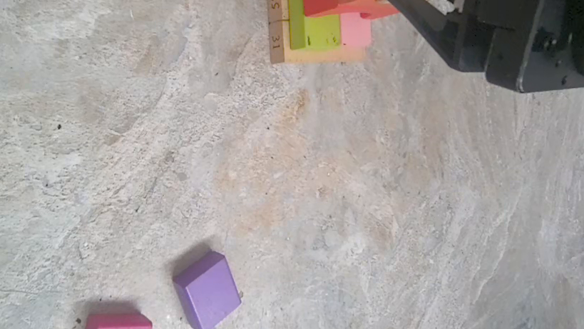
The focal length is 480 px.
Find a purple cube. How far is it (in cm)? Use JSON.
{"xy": [206, 287], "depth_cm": 26.7}
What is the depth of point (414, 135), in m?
0.393
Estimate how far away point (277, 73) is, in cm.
31.1
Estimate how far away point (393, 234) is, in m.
0.377
